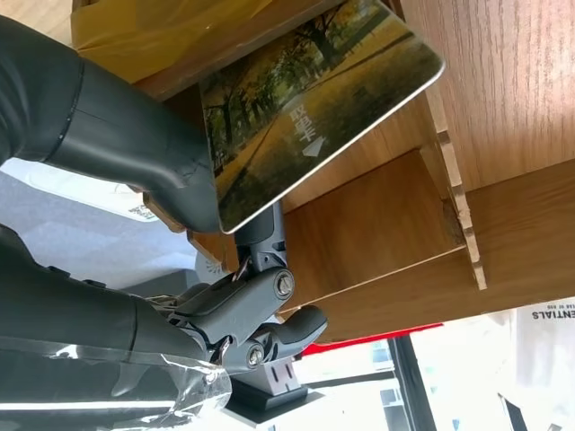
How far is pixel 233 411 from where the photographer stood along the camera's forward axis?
103.5 centimetres

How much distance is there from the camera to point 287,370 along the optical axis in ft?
4.125

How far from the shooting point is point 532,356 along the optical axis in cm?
68.6

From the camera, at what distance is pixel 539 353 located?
68.3 cm

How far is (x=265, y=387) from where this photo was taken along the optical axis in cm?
112.8

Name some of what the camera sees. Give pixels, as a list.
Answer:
- card (308, 117)

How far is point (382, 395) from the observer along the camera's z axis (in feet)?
10.380

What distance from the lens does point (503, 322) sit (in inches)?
27.88

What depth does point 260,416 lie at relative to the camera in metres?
1.026
